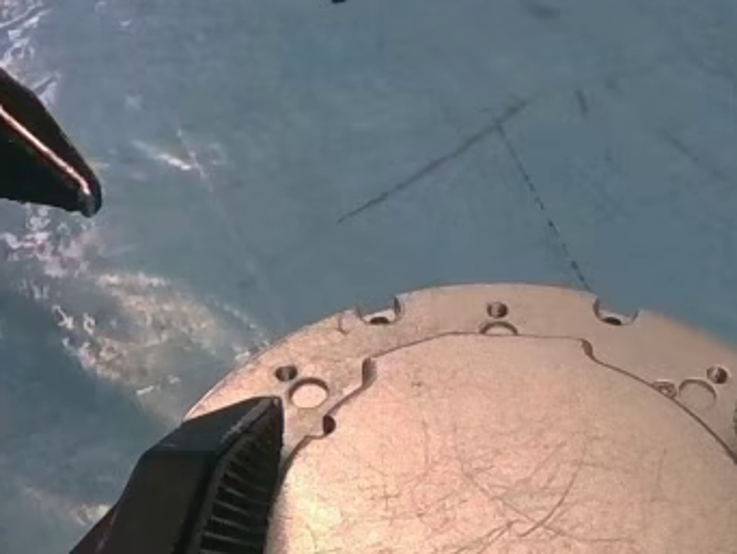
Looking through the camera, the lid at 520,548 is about 87 millimeters away.
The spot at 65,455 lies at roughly 145 millimeters from the camera.
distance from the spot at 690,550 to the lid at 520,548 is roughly 18 millimeters
